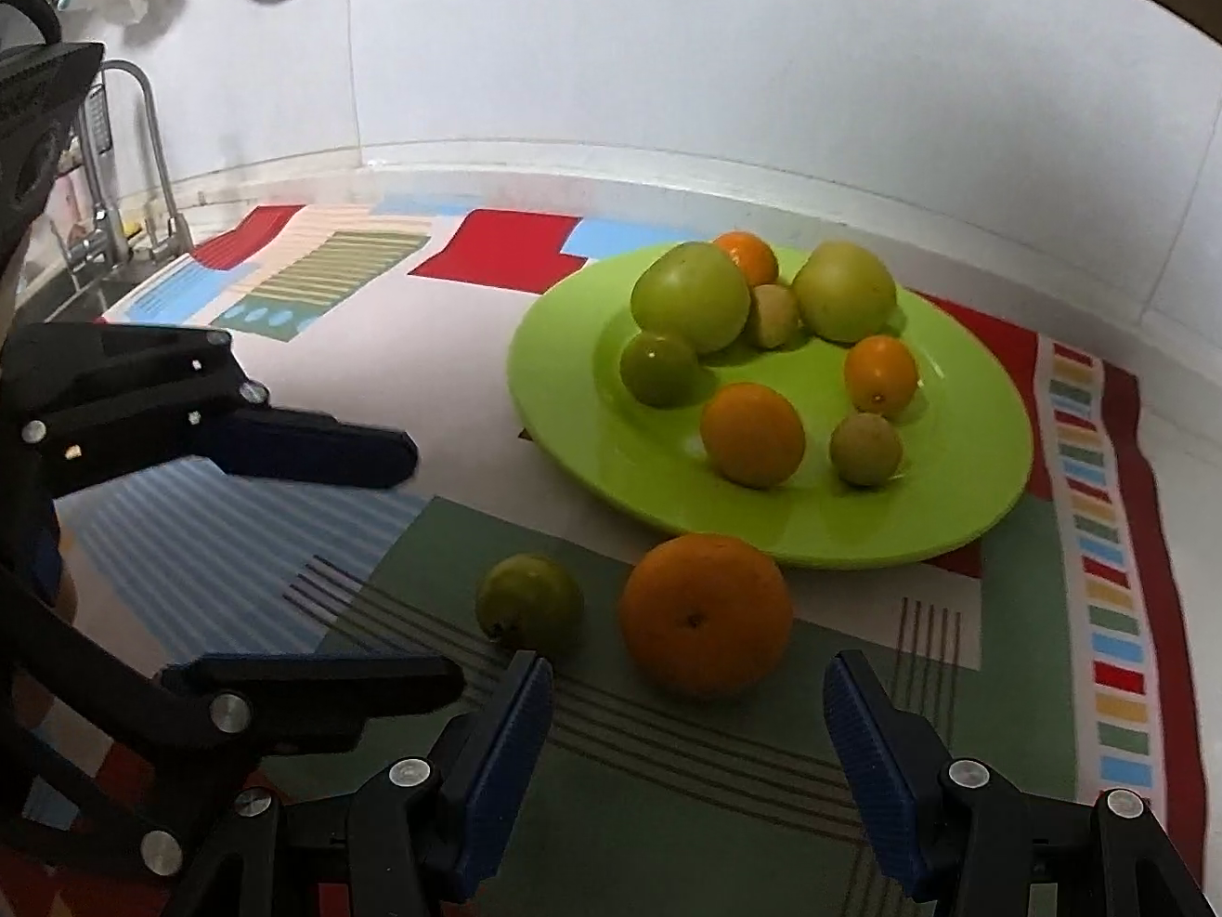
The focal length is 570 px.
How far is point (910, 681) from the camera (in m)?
0.154
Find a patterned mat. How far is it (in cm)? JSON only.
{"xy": [681, 844], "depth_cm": 12.0}
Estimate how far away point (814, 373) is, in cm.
24.6
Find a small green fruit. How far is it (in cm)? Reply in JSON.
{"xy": [532, 602], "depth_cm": 13.6}
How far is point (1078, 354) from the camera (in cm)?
26.5
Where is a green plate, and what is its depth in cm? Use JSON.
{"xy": [959, 509], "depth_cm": 17.8}
